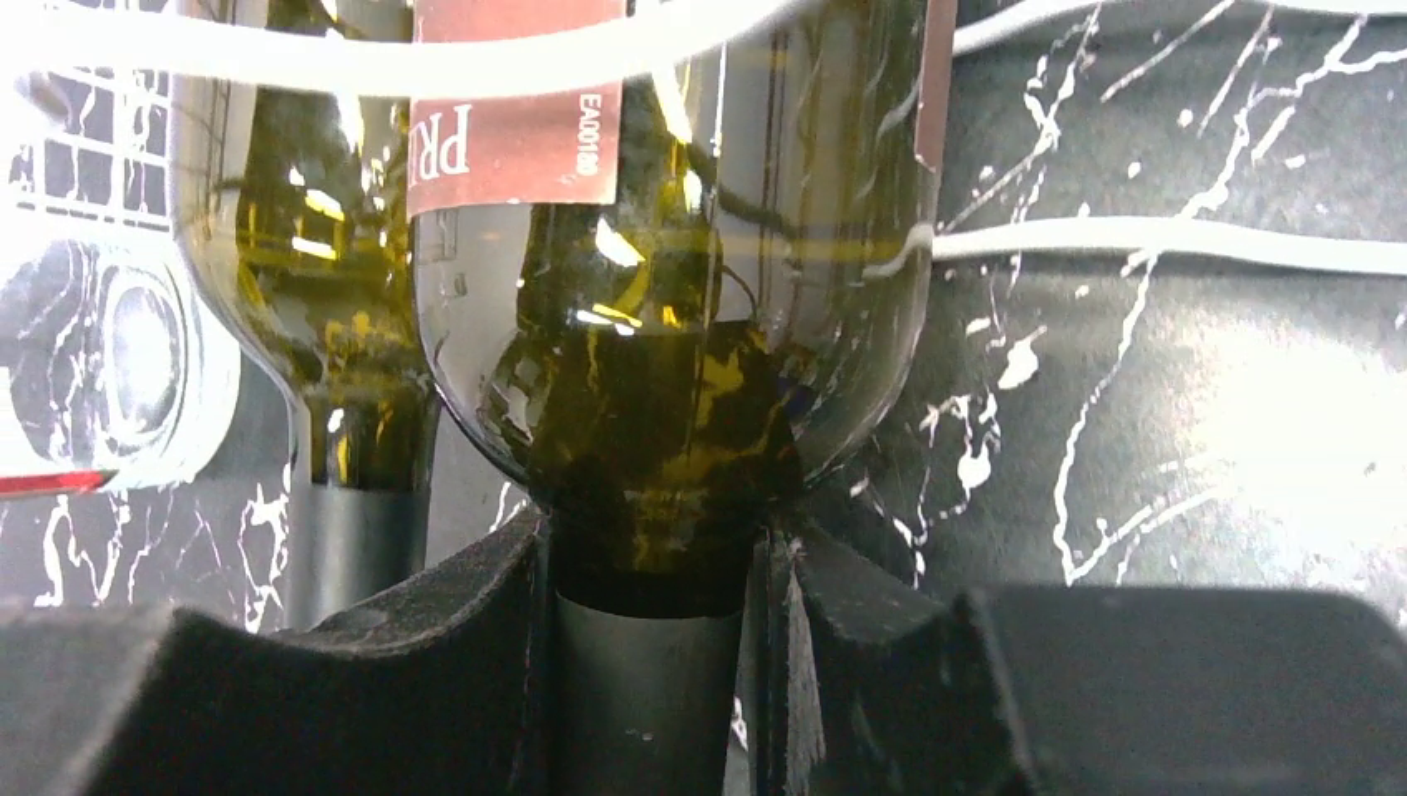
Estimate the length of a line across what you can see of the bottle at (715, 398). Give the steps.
Physical size ≈ 6.2 cm
Endpoints: (447, 398), (895, 398)
Apparent size = 895 - 447 = 448 px
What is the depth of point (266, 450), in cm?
25.0
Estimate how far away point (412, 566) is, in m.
0.16
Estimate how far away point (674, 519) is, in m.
0.10
